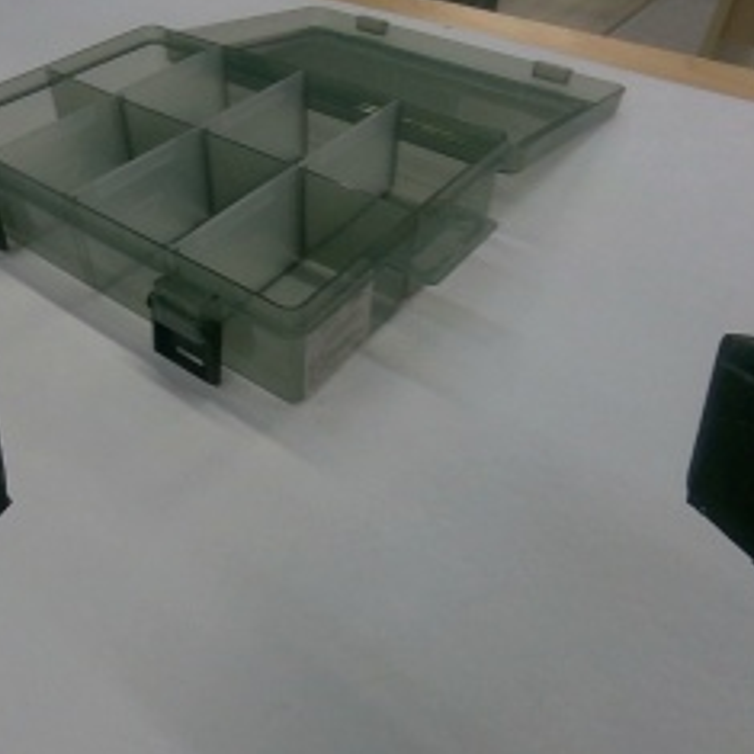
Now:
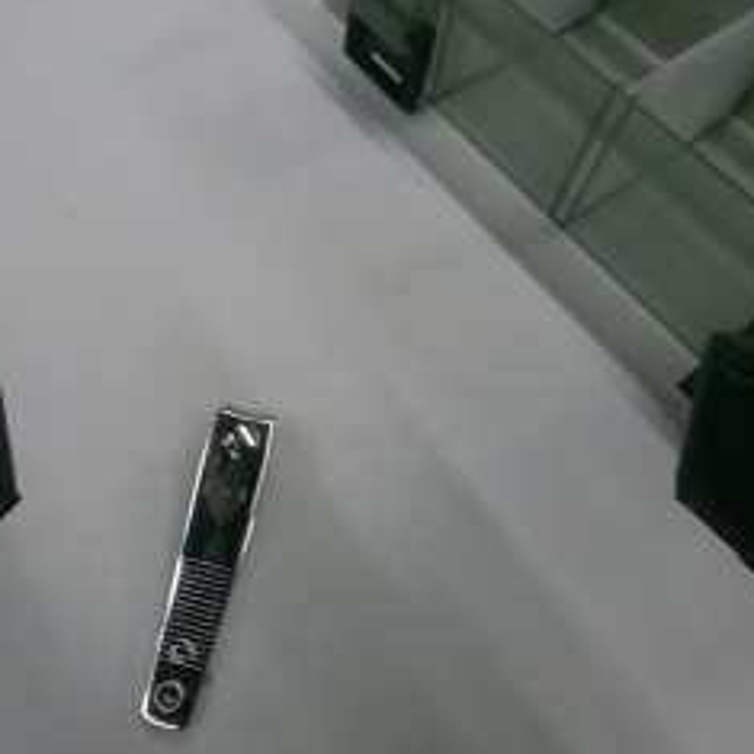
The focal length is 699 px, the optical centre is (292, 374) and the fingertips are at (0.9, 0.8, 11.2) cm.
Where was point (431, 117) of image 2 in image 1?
[23, 251]
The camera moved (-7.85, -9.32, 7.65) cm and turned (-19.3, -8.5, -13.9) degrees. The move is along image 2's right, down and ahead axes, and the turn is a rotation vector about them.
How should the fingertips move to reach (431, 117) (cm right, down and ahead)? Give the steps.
Match in image 1: (23, 251)
Lens distortion: small
Corrected for the turn = (23, 251) rotated by (19.3, 8.5, 13.9) degrees = (178, -62)
Shift in x = 178 - 431 = -253 px
Pixels from centre = 178 - 292 = -114 px
Depth = (focal length * move right - pixels from centre * move ahead) / shift = (699 * (-7.85) - (-114) * 7.65) / (-253) = (-5487.15 - (-872.1)) / (-253) = -4615.05 / (-253) = 18.2 cm
Right of the camera = (x - centre x) * depth / focal length = (431 - 292) * 18.2 / 699 = 3.6 cm
Down from the camera = (y - centre y) * depth / focal length = (117 - 374) * 18.2 / 699 = -6.7 cm
From the fingertips = (right, down, depth) - fingertips = (3.6, -6.7, 18.2) - (0.9, 0.8, 11.2) = (2.7, -7.5, 7.0) cm
If I closed now, would that point be between the fingertips? no
